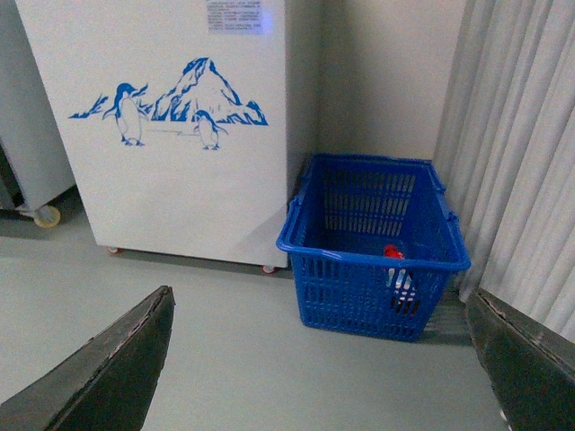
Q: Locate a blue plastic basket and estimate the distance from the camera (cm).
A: <373, 247>, 103.2 centimeters
